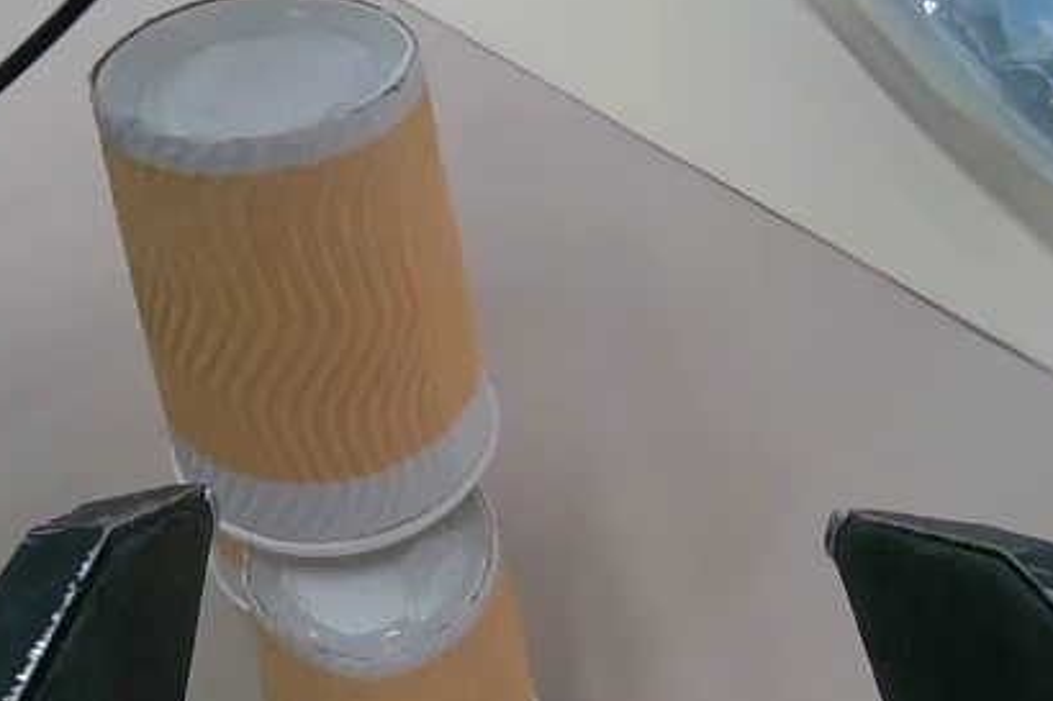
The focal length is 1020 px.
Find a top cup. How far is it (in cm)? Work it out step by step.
Position in the image: (299, 265)
Opposite edges: (138, 309), (456, 236)
Span in the image = sqrt((456 - 138)^2 + (309 - 236)^2) = 326 px
Actual span ≈ 5.2 cm
Depth = focal length * actual span / span in the image = 1020 * 5.2 / 326 = 16.3 cm
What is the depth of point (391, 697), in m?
0.196
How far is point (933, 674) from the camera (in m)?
0.084
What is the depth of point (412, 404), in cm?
17.0
